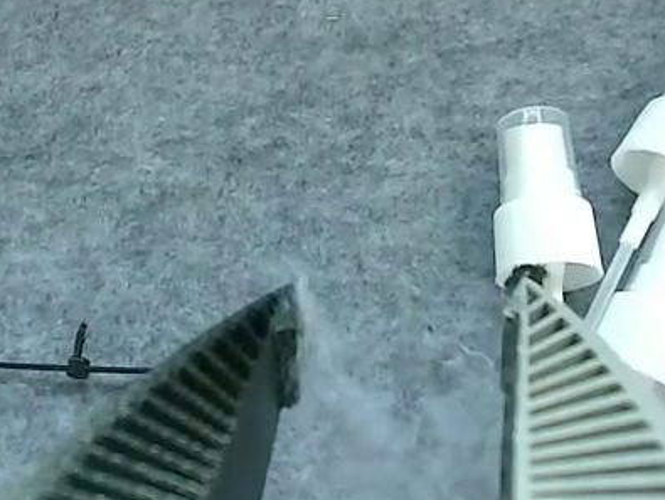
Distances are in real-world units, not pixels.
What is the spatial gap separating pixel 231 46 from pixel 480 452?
127mm

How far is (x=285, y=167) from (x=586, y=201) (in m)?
0.076

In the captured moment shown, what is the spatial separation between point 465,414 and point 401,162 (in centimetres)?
6.4

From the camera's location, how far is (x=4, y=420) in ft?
0.634

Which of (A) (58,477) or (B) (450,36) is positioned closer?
(A) (58,477)

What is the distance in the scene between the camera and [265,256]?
19.4 centimetres

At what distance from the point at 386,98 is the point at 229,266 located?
6.1cm

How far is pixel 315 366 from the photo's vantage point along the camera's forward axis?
184 mm

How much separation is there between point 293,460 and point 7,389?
7.6 cm

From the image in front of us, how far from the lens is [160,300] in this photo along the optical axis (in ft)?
0.642

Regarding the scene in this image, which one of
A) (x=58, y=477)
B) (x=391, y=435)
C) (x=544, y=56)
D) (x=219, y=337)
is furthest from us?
(x=544, y=56)

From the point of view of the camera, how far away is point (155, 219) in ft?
0.664

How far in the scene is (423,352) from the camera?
0.181 m

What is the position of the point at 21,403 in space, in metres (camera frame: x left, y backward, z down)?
(0.078, -0.194, 0.038)

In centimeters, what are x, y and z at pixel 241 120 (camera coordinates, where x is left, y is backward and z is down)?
(2.5, -20.7, -3.6)

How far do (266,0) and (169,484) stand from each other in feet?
0.521

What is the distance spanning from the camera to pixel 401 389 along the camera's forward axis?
180mm

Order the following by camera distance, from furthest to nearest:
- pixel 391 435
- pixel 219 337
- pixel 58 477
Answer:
1. pixel 391 435
2. pixel 219 337
3. pixel 58 477

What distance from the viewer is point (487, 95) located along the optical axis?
19.7cm

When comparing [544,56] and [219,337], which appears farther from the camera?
[544,56]

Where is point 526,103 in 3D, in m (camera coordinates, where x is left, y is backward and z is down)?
(-0.050, -0.195, -0.038)

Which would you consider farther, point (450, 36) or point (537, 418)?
point (450, 36)

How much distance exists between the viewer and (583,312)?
179mm
